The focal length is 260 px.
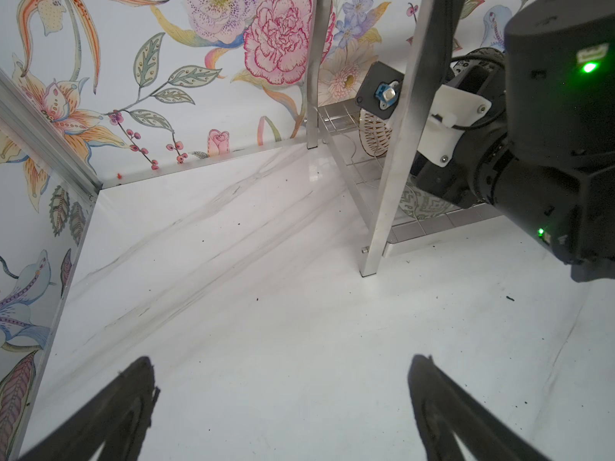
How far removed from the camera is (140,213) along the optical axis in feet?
1.422

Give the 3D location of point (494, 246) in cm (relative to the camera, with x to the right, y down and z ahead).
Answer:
(24.9, 1.9, 37.5)

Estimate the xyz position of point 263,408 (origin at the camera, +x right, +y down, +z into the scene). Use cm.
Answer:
(-4.9, 18.0, 28.1)

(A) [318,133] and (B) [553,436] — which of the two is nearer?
(B) [553,436]

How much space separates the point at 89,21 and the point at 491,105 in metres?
0.499

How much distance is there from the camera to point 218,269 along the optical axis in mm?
371

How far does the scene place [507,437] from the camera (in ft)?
0.217

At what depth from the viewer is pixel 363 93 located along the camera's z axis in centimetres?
21.2

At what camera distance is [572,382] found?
11.55 inches

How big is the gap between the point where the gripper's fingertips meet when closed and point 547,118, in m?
0.156

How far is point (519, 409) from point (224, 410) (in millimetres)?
298

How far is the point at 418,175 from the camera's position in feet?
0.828

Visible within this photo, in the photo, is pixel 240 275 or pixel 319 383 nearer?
pixel 319 383

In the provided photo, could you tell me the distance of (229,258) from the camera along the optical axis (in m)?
0.381

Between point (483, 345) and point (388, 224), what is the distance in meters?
0.171

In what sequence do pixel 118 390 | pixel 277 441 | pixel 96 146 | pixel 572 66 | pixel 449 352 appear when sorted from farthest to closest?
pixel 96 146
pixel 449 352
pixel 277 441
pixel 572 66
pixel 118 390

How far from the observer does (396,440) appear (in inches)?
10.54

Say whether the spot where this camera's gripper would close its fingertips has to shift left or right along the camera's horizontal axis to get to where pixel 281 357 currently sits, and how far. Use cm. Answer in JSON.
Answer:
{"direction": "left", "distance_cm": 2.2}

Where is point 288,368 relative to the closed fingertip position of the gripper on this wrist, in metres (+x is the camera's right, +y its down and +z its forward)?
(-0.013, 0.100, 0.206)

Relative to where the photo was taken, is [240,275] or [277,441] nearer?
[277,441]

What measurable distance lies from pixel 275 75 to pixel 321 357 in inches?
17.14

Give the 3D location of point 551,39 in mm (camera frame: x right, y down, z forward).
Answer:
(95, -71, 110)

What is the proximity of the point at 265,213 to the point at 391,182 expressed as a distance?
9.51 inches

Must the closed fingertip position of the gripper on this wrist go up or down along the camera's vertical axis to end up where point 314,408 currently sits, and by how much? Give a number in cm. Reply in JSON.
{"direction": "down", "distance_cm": 12.7}

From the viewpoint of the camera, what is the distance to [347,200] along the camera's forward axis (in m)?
0.431

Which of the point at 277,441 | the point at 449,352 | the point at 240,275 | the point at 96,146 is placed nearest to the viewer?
the point at 277,441

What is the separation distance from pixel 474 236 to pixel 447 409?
1.187 feet
